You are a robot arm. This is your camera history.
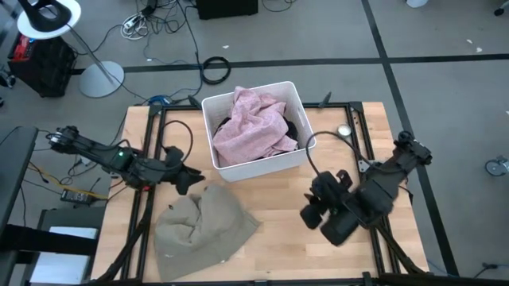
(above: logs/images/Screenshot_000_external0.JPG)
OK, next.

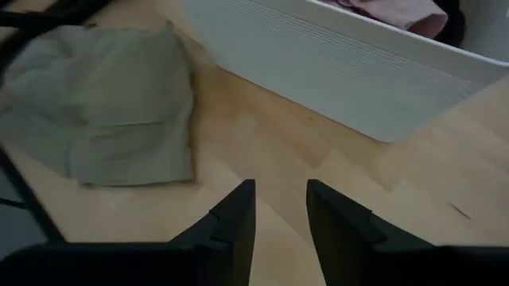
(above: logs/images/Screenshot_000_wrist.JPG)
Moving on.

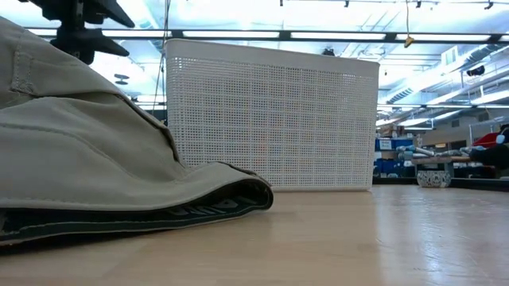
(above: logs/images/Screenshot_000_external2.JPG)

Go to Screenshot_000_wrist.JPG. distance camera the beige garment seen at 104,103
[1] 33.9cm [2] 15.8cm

1

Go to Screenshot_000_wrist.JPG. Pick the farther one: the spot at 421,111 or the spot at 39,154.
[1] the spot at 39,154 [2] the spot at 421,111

1

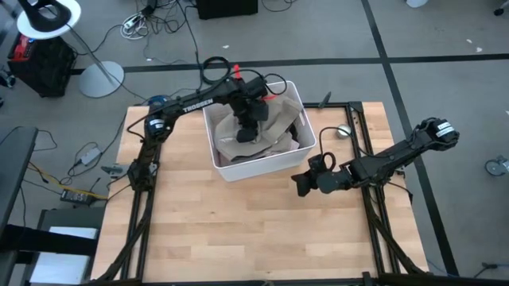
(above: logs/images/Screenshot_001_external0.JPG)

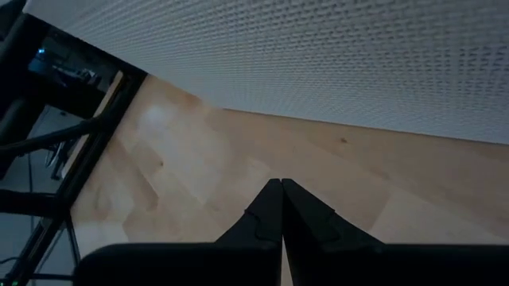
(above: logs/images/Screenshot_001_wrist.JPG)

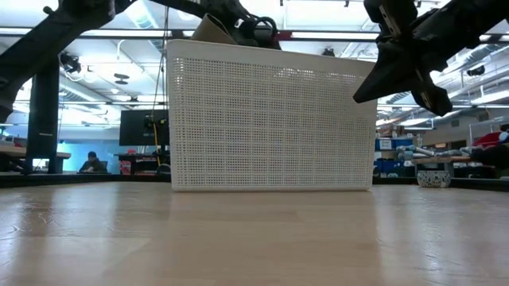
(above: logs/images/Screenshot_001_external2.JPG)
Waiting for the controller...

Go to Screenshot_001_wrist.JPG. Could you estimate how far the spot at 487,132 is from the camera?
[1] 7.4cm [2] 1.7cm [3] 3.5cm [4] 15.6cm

4

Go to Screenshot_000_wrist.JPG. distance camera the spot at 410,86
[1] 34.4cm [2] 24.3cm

2

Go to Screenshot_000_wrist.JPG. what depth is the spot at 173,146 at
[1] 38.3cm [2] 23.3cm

1

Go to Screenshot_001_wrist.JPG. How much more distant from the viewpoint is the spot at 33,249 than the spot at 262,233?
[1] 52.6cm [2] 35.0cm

1

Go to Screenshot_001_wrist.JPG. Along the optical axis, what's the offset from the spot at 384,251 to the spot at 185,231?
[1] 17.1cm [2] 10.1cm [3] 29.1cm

3

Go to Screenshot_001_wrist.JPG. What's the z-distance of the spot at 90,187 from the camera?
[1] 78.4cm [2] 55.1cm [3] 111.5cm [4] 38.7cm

2

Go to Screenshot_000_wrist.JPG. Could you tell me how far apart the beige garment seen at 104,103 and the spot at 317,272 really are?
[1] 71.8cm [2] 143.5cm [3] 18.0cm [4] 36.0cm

4

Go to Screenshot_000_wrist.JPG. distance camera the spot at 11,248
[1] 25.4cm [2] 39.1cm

2

